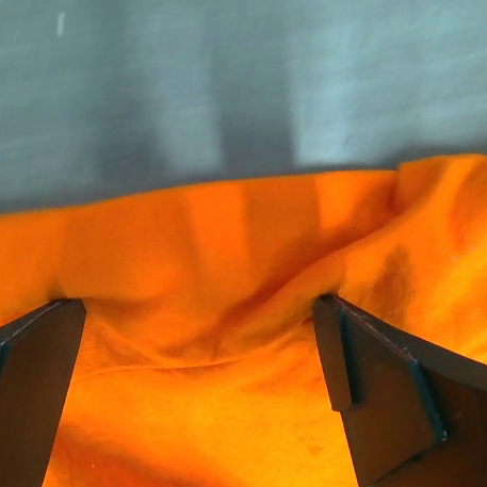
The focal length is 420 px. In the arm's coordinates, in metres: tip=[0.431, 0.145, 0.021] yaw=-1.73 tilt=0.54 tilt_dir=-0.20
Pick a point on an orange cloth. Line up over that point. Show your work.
Orange cloth: pixel (197, 410)
Where the gripper would land: (197, 305)
Gap right in the picture ≈ 0.000 m
Gap up in the picture ≈ -0.038 m
Picture right, in the arm's axes = (cos(yaw), sin(yaw)) = (cos(-1.73), sin(-1.73)) = (-0.159, -0.987)
Picture up, in the arm's axes = (-sin(yaw), cos(yaw)) = (0.987, -0.159)
Move = gap right * picture right + gap up * picture up = 0.000 * (-0.159, -0.987) + (-0.038) * (0.987, -0.159) = (-0.038, 0.006) m
New position = tip + move = (0.431, 0.145) + (-0.038, 0.006) = (0.393, 0.151) m
Length of the move = sqrt((-0.038)^2 + 0.006^2) = 0.038 m
Lined up already (within 0.02 m)? 0.038 >= 0.02, so no
